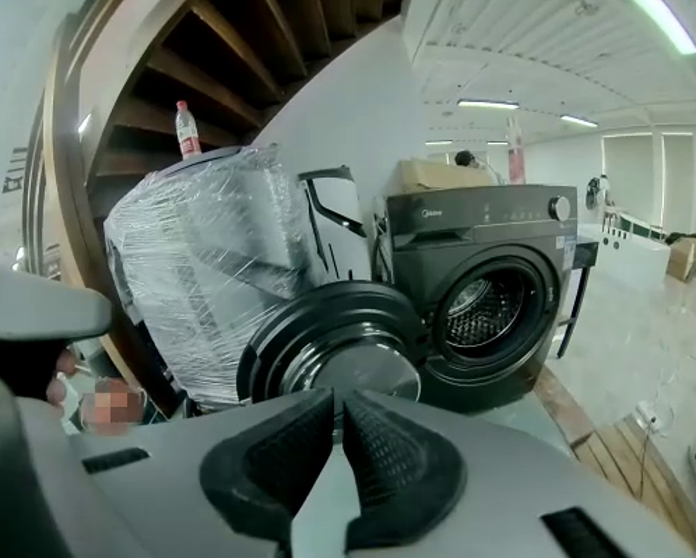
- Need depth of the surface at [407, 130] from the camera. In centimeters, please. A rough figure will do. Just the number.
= 159
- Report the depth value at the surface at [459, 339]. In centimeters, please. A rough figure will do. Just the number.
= 78
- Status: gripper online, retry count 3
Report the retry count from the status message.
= 3 retries
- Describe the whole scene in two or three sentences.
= A gripper reaches toward a dark front-loading washing machine whose round door is swung open. Beside it, under a wooden staircase, stands a bulky item wrapped in clear plastic film with a bottle on top. The bright white room behind has ceiling strip lights and a pale floor.
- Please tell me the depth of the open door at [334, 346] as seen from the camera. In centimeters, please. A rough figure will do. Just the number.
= 38
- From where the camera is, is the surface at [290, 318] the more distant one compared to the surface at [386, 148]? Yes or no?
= No
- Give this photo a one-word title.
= Laundry
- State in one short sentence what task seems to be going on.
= The gripper seems to be opening or closing a washing machine door.
